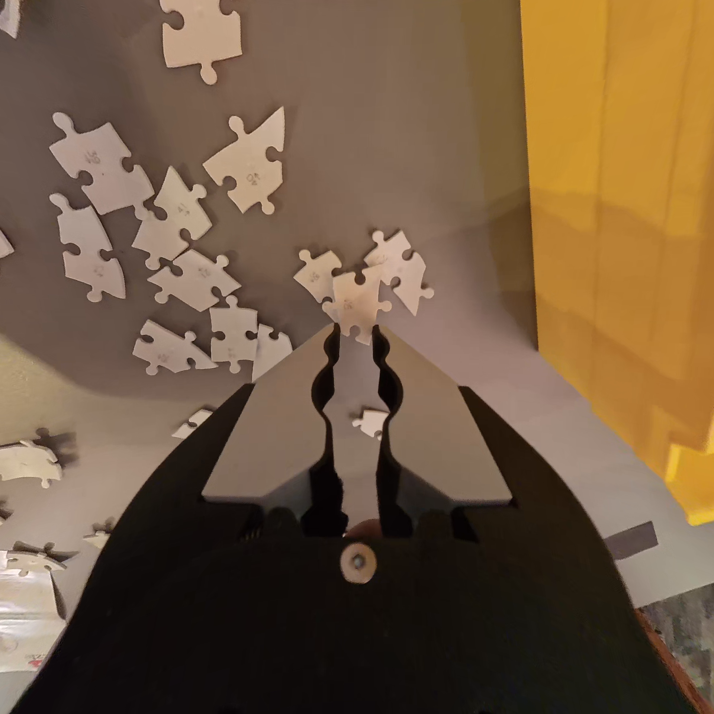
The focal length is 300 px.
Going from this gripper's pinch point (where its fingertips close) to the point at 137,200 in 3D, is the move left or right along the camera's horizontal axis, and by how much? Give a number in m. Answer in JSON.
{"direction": "left", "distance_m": 0.097}

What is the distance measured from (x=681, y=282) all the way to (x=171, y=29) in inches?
7.31

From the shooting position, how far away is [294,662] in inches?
1.56

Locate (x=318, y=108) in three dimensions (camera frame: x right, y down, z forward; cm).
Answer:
(-1.6, -10.3, 12.5)

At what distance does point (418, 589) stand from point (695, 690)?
272.2cm

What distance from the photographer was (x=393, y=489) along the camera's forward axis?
0.245 ft

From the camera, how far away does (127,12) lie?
107mm

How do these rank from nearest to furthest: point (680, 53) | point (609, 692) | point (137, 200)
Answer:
point (609, 692), point (680, 53), point (137, 200)

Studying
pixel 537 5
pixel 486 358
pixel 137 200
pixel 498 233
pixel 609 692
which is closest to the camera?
pixel 609 692

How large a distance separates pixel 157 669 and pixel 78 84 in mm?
182

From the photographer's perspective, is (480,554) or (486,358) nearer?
(480,554)

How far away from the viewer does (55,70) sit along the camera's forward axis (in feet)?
0.37

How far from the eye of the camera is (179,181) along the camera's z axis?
5.10 inches

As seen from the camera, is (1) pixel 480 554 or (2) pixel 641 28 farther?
(2) pixel 641 28

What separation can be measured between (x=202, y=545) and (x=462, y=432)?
6.3cm

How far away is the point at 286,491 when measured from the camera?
65 mm

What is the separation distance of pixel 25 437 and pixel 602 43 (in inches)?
12.64

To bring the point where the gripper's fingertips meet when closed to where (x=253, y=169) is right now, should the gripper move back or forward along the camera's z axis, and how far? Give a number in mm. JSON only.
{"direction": "back", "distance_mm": 22}

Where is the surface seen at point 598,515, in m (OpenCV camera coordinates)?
(0.221, 0.144, 0.273)

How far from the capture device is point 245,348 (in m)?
0.17

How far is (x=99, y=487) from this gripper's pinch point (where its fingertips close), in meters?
0.21

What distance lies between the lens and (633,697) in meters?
0.04

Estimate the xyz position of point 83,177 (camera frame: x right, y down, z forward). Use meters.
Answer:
(-0.117, -0.076, 0.128)

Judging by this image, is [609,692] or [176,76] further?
[176,76]

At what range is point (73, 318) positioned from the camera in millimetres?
154

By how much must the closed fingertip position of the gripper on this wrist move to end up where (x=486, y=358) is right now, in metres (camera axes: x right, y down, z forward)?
(0.081, 0.016, 0.035)

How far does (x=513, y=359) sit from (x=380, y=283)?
0.327 feet
